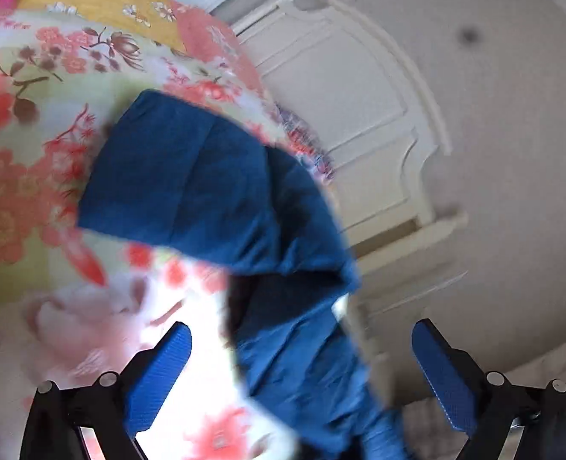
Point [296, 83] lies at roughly 1125 mm from the camera.
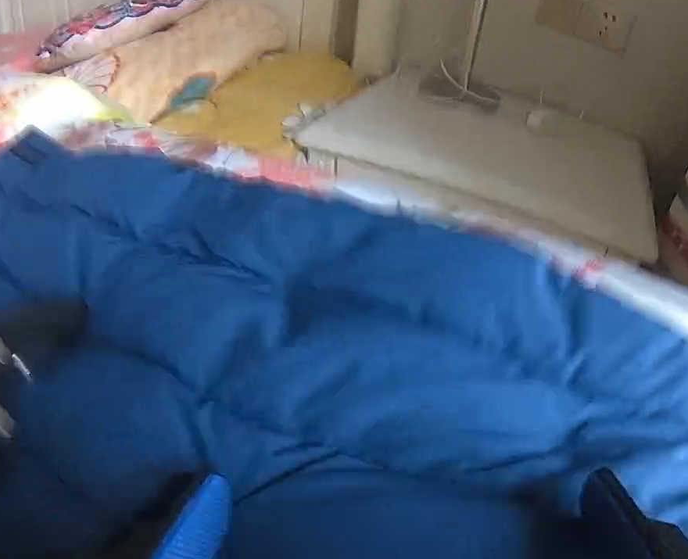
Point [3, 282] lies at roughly 155 mm from the camera.
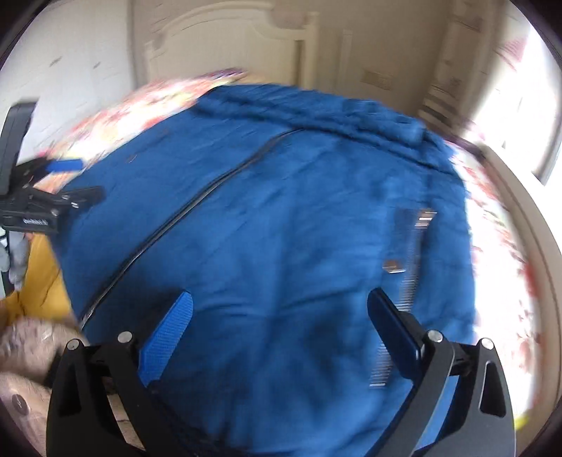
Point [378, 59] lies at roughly 791 mm from the camera.
